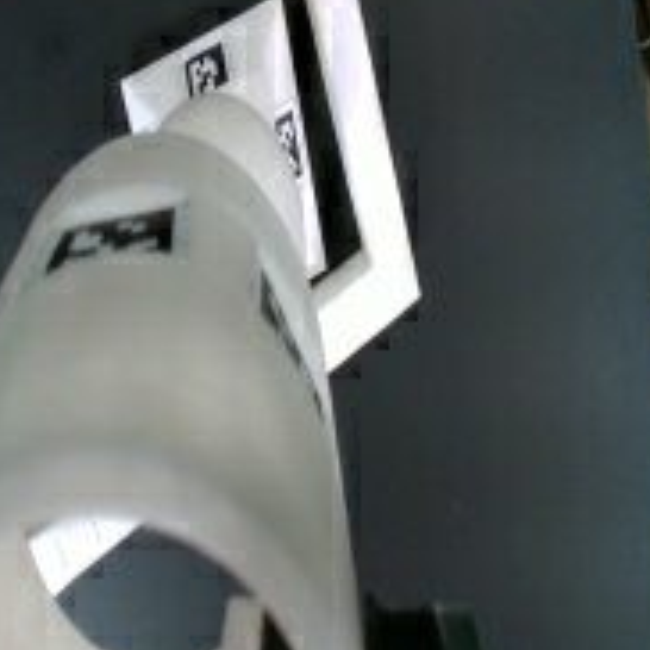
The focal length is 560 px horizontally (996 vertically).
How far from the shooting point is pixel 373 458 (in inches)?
13.58

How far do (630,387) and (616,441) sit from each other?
21 mm

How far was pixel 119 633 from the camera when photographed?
338 millimetres

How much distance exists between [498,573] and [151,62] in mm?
273

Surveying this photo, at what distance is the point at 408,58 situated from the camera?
0.314m

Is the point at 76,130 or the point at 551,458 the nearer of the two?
the point at 76,130

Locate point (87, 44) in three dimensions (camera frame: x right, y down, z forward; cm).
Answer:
(-12.3, -8.1, 29.1)

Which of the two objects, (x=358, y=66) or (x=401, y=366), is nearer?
(x=358, y=66)

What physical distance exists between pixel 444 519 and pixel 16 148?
0.274m

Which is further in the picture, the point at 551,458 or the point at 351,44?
the point at 551,458

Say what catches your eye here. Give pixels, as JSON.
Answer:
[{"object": "shade", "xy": [155, 380]}]

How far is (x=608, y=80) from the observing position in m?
0.331

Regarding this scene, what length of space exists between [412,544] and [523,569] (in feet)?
0.246

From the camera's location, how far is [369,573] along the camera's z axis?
35.5cm

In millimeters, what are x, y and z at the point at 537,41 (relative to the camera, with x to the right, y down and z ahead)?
(119, -89, 323)

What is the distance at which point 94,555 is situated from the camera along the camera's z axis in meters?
0.297

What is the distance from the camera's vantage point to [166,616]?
341mm

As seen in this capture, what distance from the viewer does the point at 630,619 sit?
0.384m
